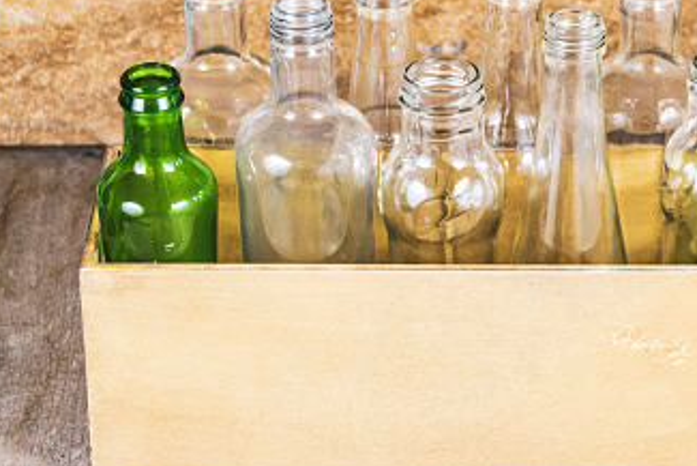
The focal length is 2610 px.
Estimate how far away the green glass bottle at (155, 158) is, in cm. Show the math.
Endpoints: (155, 62), (154, 263)
Actual size ≈ 9.3 cm
Size in the image = √((155 - 154)² + (263 - 62)²) = 201 px
Depth = focal length × actual size / size in the image = 2610 × 9.3 / 201 = 120.8 cm
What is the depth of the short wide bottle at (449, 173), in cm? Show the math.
Endpoints: (442, 59), (442, 263)
Actual size ≈ 9.4 cm
Size in the image = 263 - 59 = 204 px
Depth = focal length × actual size / size in the image = 2610 × 9.4 / 204 = 120.3 cm
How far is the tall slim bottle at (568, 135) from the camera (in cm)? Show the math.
Endpoints: (568, 8), (568, 263)
Actual size ≈ 12.0 cm
Size in the image = 263 - 8 = 255 px
Depth = focal length × actual size / size in the image = 2610 × 12.0 / 255 = 122.8 cm
